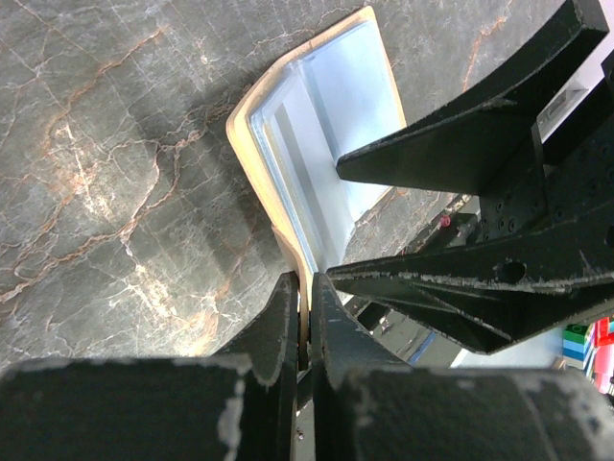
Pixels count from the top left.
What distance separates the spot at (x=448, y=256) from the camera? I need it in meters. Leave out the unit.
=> 0.151
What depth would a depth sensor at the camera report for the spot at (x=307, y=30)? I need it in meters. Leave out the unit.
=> 0.209
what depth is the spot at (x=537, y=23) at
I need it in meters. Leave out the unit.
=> 0.426
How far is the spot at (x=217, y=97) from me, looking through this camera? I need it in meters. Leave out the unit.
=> 0.180
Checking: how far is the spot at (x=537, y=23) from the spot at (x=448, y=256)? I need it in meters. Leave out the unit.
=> 0.402
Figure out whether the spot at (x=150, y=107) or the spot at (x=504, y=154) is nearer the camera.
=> spot at (x=150, y=107)
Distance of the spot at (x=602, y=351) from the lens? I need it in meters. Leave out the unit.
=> 0.748
